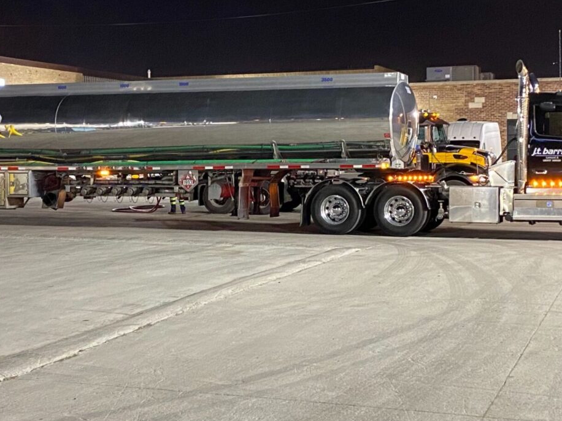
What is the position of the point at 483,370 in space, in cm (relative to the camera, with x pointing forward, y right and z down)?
(690, 165, 130)

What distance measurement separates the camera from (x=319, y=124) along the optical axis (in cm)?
1803

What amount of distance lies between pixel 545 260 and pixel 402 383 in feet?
24.6

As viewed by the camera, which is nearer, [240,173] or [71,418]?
[71,418]

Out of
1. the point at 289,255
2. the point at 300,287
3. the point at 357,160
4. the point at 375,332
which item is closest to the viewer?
the point at 375,332

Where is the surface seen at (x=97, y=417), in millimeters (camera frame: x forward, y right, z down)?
(5786, -1251, 1412)

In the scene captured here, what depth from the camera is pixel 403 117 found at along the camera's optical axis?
18259 mm

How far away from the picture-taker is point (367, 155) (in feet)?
59.1

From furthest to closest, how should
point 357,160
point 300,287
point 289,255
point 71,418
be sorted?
point 357,160
point 289,255
point 300,287
point 71,418

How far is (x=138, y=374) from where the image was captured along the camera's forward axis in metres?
6.84

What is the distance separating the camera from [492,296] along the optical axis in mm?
10140

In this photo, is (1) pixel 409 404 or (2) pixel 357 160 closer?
(1) pixel 409 404

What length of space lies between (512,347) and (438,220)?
11.8 m

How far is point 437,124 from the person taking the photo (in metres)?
24.7

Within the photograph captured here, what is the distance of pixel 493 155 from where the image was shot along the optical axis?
2730 cm

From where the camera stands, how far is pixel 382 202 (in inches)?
707

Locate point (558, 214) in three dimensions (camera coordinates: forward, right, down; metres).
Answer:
(16.51, 5.44, 0.08)

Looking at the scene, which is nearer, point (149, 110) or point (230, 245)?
point (230, 245)

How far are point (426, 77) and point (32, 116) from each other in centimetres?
2387

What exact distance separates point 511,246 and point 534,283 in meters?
4.42

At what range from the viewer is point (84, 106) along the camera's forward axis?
19.9 metres

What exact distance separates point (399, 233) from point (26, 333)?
35.4 ft

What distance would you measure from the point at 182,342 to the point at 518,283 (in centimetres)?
516
